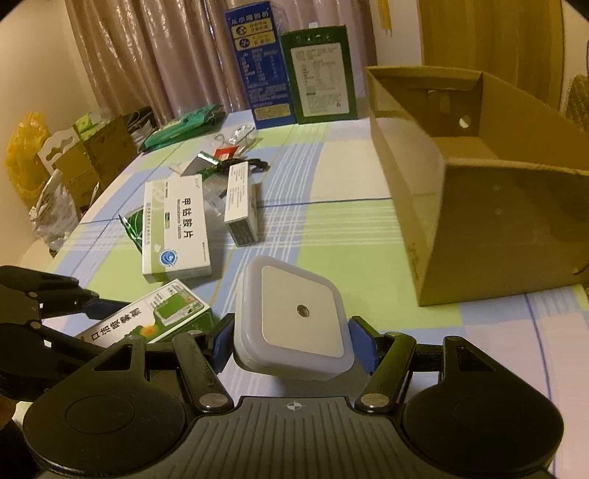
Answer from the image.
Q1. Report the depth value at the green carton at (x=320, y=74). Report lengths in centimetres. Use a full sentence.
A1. The range from the camera to the green carton at (x=320, y=74) is 44.2 cm.

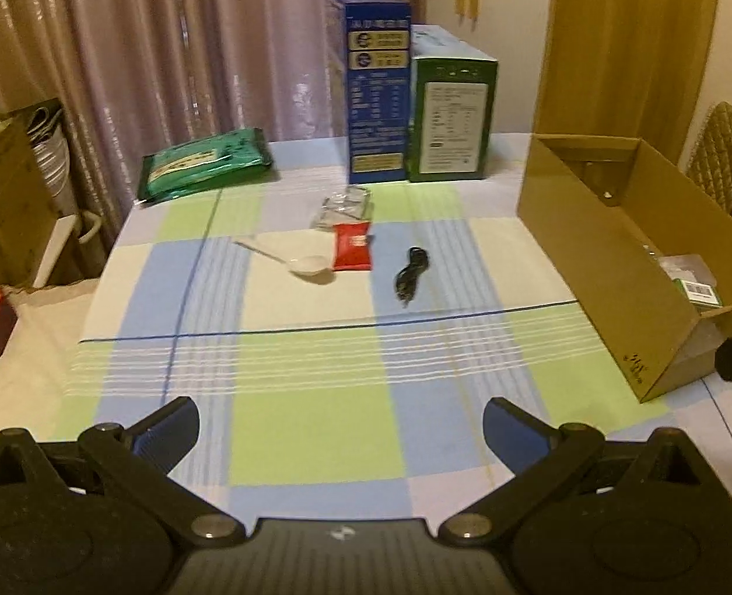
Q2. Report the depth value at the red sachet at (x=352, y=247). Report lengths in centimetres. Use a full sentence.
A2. The range from the camera to the red sachet at (x=352, y=247) is 52.4 cm.

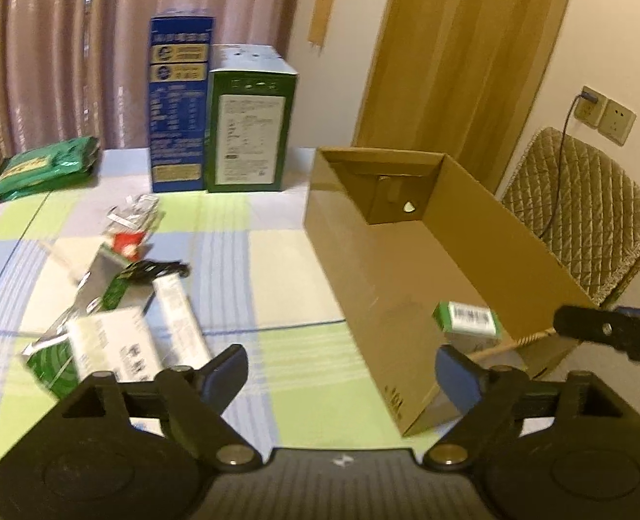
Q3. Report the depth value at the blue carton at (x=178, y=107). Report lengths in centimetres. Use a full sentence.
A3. The range from the camera to the blue carton at (x=178, y=107) is 46.6 cm.

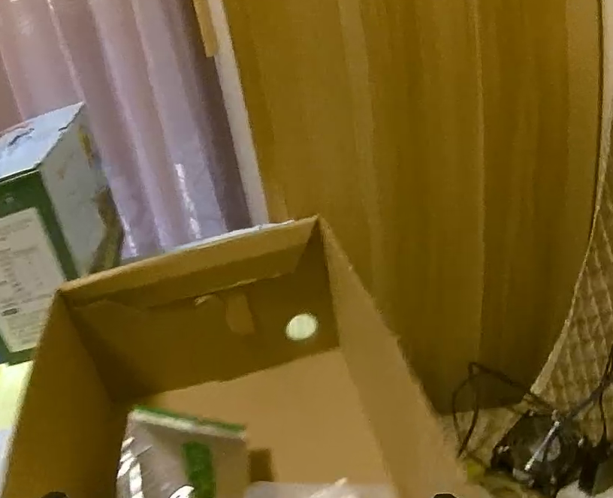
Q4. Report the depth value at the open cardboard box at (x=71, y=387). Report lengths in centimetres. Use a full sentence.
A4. The range from the camera to the open cardboard box at (x=71, y=387) is 37.3 cm.

